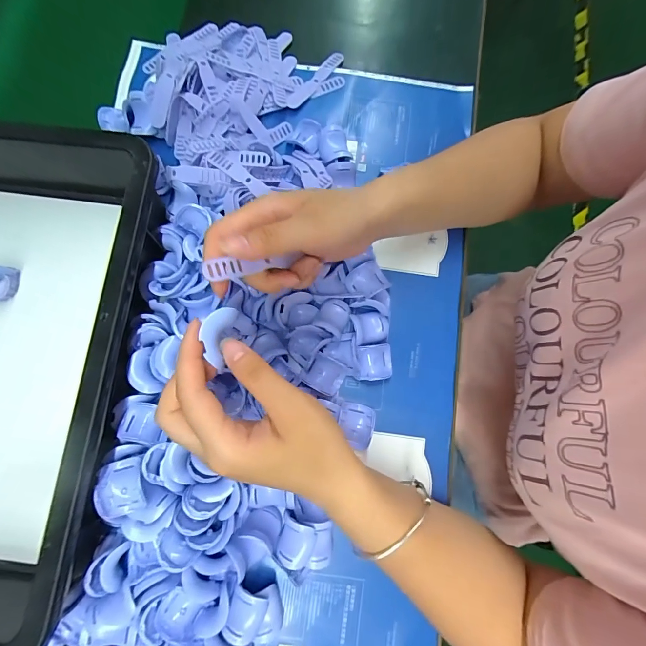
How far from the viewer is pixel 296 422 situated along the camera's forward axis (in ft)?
0.645

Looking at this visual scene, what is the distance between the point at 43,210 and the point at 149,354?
0.192 metres

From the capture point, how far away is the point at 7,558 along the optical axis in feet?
0.905

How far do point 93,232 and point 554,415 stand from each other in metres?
0.416

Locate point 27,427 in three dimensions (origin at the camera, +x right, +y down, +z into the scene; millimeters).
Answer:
(-270, 96, 322)

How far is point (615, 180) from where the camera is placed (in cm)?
26.2

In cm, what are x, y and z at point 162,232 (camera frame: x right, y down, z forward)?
(-13.9, -7.8, 30.5)

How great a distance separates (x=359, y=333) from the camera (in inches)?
12.31

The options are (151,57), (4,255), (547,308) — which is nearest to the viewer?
(547,308)

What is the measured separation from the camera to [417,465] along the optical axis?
30.9 centimetres

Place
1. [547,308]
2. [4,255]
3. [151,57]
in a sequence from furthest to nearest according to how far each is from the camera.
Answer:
[151,57]
[4,255]
[547,308]

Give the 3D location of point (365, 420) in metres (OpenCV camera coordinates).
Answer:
(0.037, 0.086, 0.308)

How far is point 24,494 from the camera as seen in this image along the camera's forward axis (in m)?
0.299

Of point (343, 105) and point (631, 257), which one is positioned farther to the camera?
point (343, 105)

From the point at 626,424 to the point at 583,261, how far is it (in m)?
0.102

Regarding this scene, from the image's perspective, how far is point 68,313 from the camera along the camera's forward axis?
13.86 inches

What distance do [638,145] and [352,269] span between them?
0.217 metres

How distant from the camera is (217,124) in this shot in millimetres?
343

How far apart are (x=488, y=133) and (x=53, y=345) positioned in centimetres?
45.7

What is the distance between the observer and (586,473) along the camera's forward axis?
193 mm

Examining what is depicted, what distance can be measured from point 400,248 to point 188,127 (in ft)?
0.793

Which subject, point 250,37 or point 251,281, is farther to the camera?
point 250,37

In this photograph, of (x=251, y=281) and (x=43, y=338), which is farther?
(x=43, y=338)
